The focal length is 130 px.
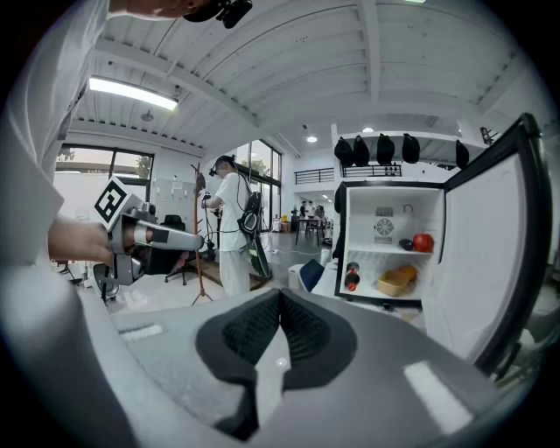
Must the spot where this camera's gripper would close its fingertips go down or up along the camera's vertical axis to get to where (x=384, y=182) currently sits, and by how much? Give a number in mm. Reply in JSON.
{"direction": "up", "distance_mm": 200}

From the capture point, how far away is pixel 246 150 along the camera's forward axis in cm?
471.1

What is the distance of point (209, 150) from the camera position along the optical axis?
297.1 cm

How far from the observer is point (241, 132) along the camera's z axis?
239.0 cm

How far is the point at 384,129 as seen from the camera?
2.071 m

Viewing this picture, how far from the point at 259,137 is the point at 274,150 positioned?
14.024 ft

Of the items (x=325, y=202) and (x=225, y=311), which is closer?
(x=225, y=311)

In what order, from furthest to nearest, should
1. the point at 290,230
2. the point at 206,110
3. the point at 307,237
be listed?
the point at 290,230 → the point at 307,237 → the point at 206,110

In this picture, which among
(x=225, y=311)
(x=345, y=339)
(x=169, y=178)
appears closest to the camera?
(x=345, y=339)

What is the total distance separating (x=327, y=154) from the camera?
578.6 centimetres

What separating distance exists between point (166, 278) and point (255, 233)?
6.488ft

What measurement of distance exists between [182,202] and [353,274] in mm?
3101

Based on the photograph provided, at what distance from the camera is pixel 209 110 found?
1678 mm

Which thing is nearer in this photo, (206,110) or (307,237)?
(206,110)

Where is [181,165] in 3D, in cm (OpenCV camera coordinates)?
(-236.4, -136.4, 255.4)

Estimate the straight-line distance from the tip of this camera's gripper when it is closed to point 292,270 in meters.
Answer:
1.738

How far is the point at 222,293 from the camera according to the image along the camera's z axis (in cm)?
166.5

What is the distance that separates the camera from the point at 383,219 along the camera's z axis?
0.560 meters

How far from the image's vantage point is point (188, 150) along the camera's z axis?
8.658 ft

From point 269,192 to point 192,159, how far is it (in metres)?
3.575

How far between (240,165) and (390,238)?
497.5 centimetres

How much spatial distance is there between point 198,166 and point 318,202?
5.646 m

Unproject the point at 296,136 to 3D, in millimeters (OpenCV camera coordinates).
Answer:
(653, -3807, 5206)

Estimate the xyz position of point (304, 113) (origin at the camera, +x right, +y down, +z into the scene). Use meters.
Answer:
(0.372, -1.736, 1.717)

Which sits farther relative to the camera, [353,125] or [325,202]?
[325,202]

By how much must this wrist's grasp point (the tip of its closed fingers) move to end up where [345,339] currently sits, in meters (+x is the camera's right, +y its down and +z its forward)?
(0.033, -0.005, -0.066)

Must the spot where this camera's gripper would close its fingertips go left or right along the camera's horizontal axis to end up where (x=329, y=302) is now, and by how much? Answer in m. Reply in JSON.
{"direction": "right", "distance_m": 0.038}
